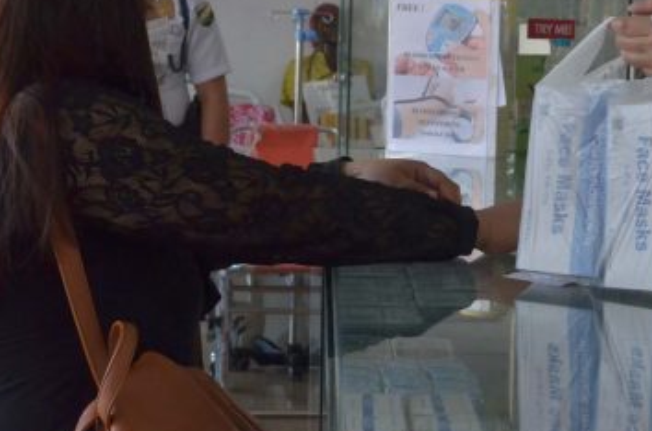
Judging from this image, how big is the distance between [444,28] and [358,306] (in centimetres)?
93

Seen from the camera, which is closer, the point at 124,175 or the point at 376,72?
the point at 124,175

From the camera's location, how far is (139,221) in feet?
5.20

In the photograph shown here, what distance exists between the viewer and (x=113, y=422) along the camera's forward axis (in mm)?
1475

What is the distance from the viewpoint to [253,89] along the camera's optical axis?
32.5ft

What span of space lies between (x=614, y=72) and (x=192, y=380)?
61cm

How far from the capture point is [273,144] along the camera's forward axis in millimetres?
4480

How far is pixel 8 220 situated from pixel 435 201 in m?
0.51

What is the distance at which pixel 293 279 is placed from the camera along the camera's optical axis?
5391mm

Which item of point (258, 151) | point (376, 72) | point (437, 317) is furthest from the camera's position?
point (258, 151)

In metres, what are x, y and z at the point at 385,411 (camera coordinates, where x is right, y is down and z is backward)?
(0.04, 0.14, -1.17)

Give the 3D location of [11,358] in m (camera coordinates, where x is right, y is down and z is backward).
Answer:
(-0.30, 0.14, -1.65)

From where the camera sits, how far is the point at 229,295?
5.52 m

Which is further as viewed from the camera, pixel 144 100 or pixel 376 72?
pixel 376 72

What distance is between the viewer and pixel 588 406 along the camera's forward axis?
3.91 feet

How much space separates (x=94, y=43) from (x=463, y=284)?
449 millimetres

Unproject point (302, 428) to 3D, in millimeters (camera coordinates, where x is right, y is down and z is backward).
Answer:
(-75, 706, -5547)

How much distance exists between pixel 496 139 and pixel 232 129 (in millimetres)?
4915

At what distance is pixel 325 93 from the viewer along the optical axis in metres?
6.66

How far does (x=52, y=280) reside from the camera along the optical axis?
64.0 inches

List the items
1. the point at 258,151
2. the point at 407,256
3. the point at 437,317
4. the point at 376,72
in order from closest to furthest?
the point at 437,317 → the point at 407,256 → the point at 376,72 → the point at 258,151

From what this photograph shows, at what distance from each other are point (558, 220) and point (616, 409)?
21.0 inches

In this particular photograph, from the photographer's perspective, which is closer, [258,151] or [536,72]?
[536,72]
